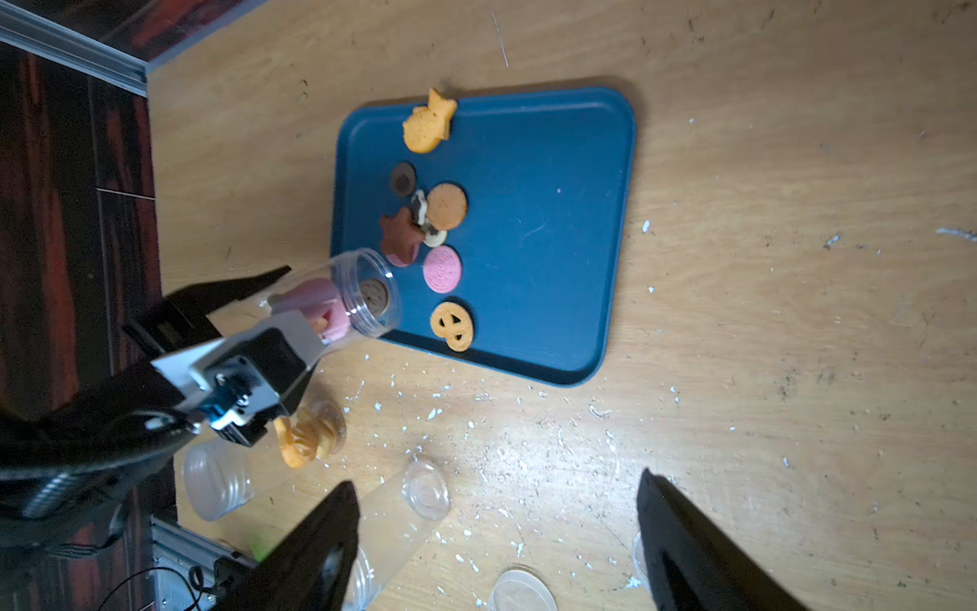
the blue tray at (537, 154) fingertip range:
259 millimeters
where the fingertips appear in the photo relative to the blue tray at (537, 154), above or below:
below
